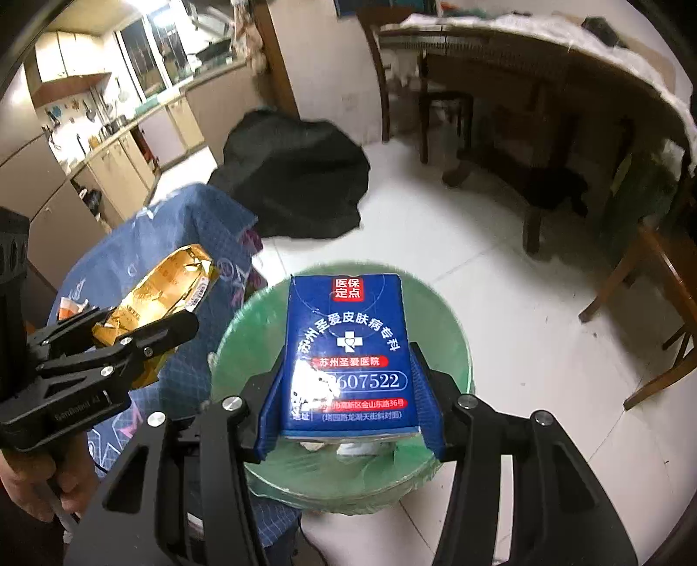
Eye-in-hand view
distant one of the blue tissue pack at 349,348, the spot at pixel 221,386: The spot at pixel 221,386
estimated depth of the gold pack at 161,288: 13.3 centimetres
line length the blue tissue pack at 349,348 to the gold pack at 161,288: 12.2 centimetres
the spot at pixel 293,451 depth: 25.4 centimetres
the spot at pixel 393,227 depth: 102.1 centimetres
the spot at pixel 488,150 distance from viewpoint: 92.4 centimetres
